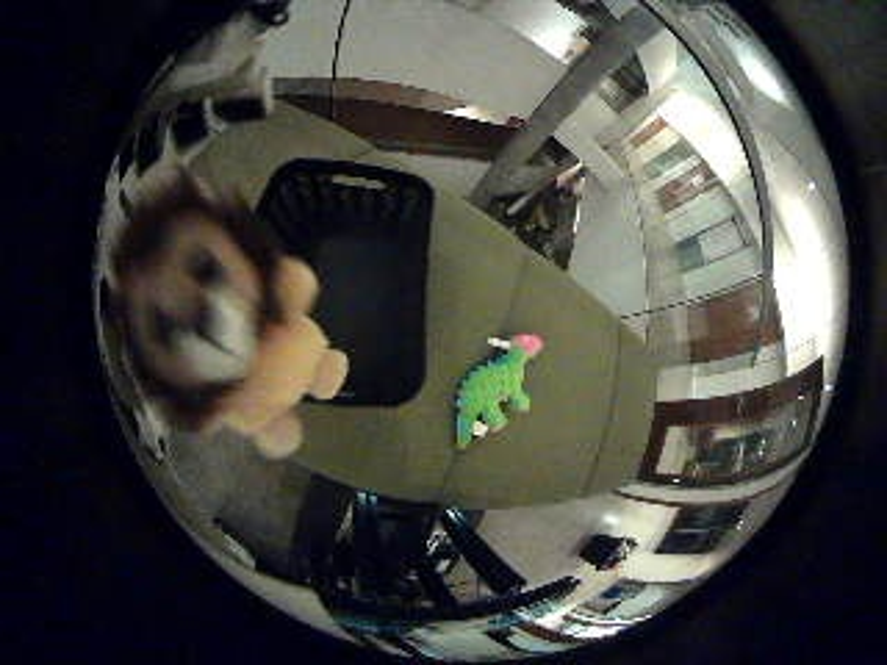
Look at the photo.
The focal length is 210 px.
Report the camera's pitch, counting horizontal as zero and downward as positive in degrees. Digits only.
71
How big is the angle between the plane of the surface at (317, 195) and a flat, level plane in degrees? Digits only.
79
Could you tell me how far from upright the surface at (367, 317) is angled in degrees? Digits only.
87
